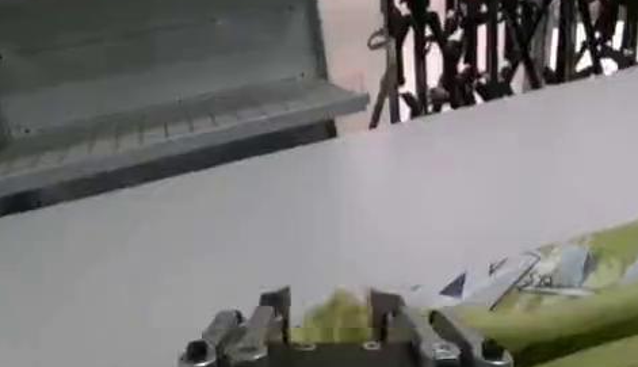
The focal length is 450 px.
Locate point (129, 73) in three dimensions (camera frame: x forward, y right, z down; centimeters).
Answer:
(122.3, -52.6, -30.4)

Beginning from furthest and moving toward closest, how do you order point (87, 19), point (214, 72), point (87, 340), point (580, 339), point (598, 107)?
point (214, 72)
point (87, 19)
point (598, 107)
point (87, 340)
point (580, 339)

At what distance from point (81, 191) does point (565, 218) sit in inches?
48.78

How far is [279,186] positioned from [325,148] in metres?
0.12

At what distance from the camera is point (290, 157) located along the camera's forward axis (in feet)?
1.87

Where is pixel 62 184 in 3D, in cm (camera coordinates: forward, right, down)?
(121.2, -71.2, 0.4)

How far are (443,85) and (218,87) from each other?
2.091ft

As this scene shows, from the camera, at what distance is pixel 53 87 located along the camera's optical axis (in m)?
1.17

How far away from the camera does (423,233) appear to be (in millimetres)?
361

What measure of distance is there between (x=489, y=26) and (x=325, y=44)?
486 millimetres

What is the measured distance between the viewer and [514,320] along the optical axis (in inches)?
10.11

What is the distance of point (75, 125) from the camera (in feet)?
3.94

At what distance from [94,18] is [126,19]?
0.08m

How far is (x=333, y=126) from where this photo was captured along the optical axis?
4.680ft

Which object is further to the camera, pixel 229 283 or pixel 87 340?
pixel 229 283

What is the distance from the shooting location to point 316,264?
339mm

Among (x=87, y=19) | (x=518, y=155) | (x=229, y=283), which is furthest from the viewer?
(x=87, y=19)

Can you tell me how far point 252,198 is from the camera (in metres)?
0.47

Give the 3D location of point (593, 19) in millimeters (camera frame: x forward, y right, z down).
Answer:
(1477, 888, -529)

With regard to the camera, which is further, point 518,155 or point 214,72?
point 214,72

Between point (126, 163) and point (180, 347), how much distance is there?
776 millimetres

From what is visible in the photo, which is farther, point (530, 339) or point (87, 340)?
point (87, 340)

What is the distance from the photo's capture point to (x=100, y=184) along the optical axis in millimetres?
1255
